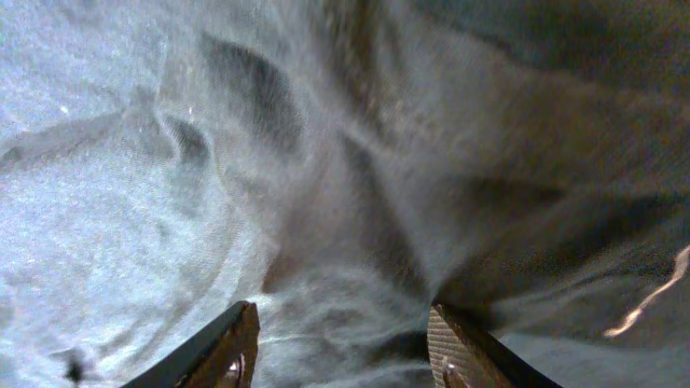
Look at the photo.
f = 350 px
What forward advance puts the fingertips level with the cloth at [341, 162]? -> 1.5 centimetres ahead.
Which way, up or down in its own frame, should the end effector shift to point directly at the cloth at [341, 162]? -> It's up.
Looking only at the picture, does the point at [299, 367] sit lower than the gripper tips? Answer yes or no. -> Yes.
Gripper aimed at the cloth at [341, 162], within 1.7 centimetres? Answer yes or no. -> no
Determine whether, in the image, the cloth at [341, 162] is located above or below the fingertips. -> The cloth at [341, 162] appears above the fingertips in the image.
